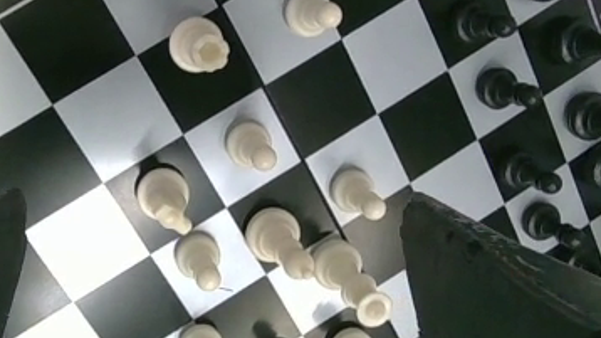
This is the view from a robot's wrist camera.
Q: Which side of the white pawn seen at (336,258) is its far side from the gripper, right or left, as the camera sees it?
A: right
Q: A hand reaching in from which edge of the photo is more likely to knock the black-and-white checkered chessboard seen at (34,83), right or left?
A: left
